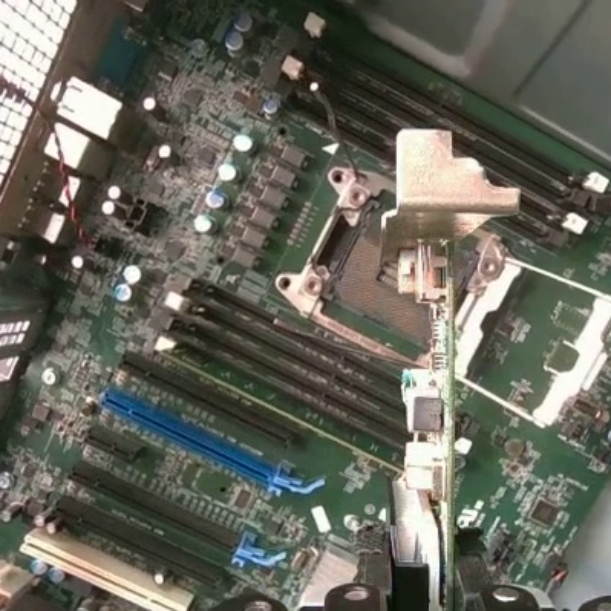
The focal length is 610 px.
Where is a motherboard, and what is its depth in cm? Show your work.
Location: (204, 440)
Endpoints: (74, 248), (585, 515)
Span in pixels = √((585 − 74)² + (515 − 248)²) = 577 px
Actual span ≈ 28.5 cm
Depth = focal length × actual span / span in pixels = 610 × 28.5 / 577 = 30.1 cm
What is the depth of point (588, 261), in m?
0.293
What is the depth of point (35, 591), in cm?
30.8
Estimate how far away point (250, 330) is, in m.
0.290
